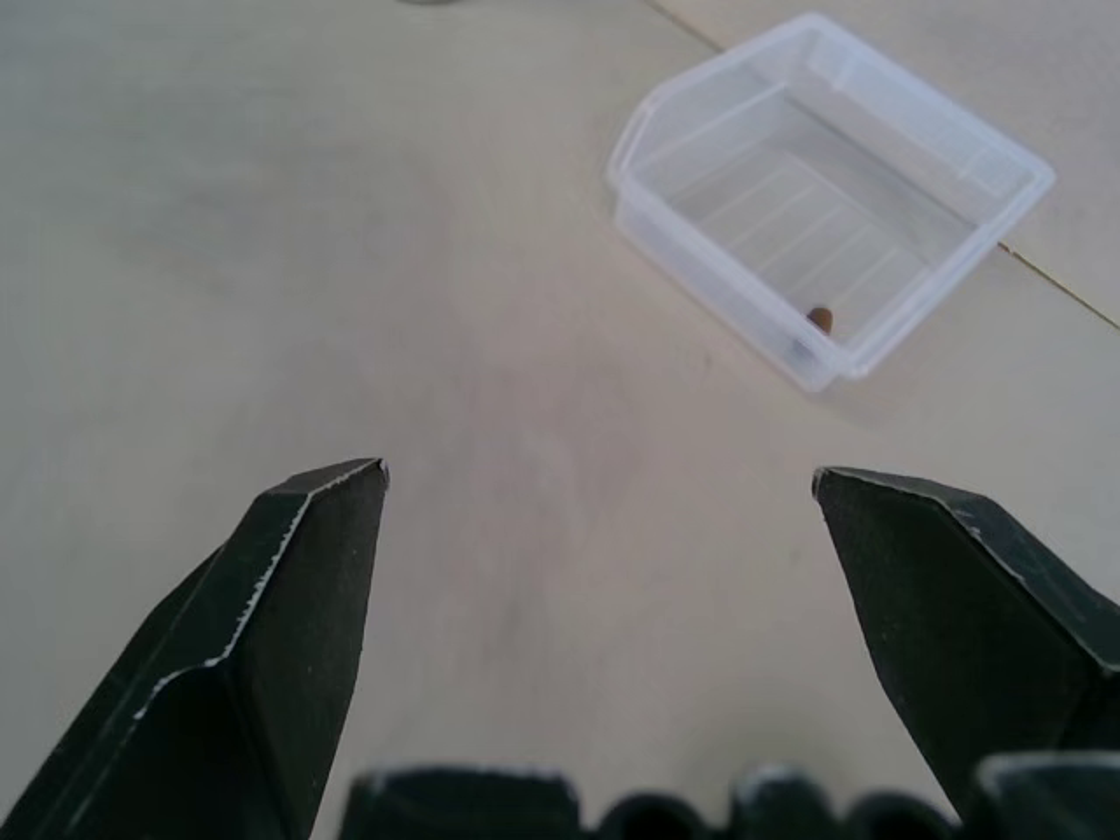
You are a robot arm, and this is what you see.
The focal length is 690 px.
1. I'm about to grab the box @ (826, 188). How wide is it (mm)?
108
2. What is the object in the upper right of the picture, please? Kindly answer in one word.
Container
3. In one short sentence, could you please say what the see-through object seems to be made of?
It seems to be made of translucent plastic.
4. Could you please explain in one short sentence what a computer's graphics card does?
A graphics card processes and produces the images shown on a computer's display.
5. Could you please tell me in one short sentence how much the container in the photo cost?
I'm afraid the photo doesn't show how much it cost.
